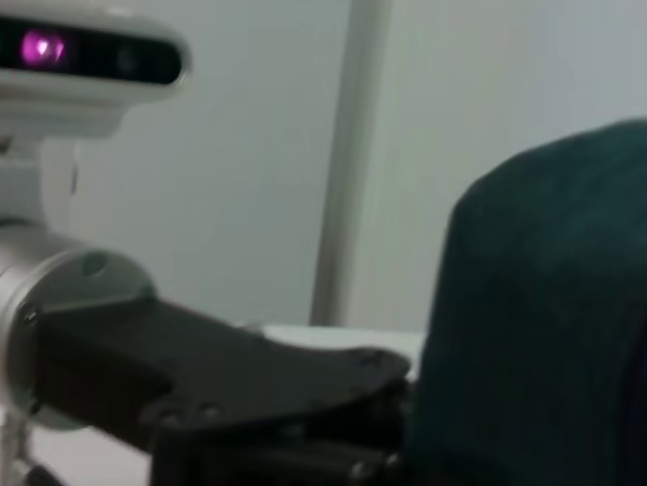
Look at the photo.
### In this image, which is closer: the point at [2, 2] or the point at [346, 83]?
the point at [2, 2]

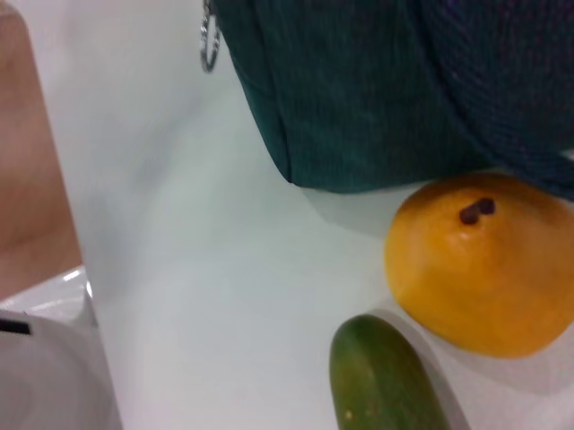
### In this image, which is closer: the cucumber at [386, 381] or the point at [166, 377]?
the cucumber at [386, 381]

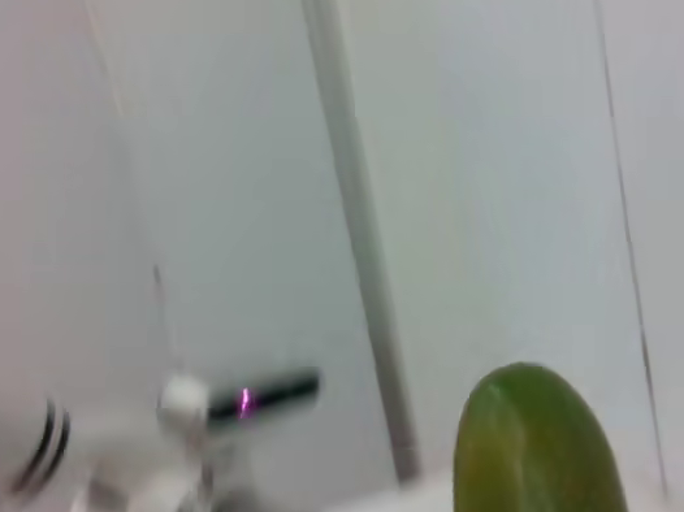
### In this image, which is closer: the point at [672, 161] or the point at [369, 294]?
the point at [672, 161]

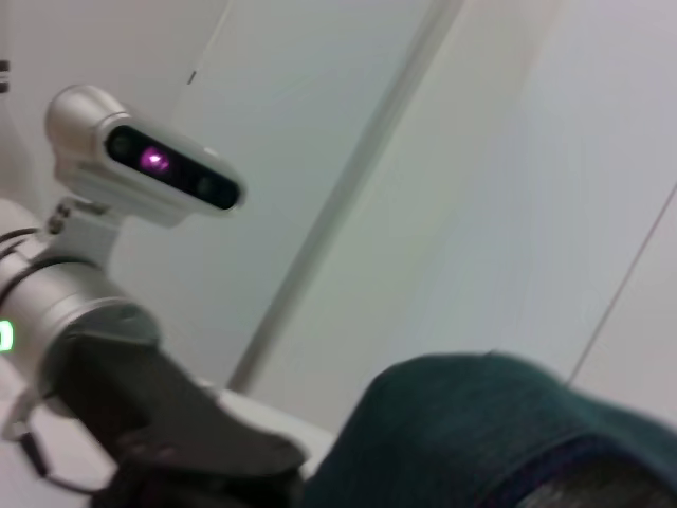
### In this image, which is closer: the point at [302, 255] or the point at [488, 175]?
the point at [488, 175]

